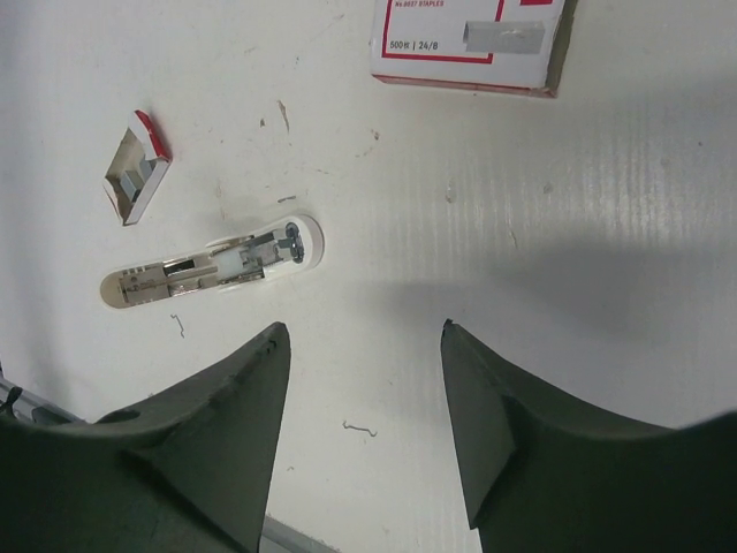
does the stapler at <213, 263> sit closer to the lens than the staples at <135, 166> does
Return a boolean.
true

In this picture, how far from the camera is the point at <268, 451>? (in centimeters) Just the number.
11.7

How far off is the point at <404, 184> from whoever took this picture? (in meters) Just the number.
0.184

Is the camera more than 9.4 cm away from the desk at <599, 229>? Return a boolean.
true

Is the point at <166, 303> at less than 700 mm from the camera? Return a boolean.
true

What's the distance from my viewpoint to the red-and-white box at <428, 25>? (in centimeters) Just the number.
15.2

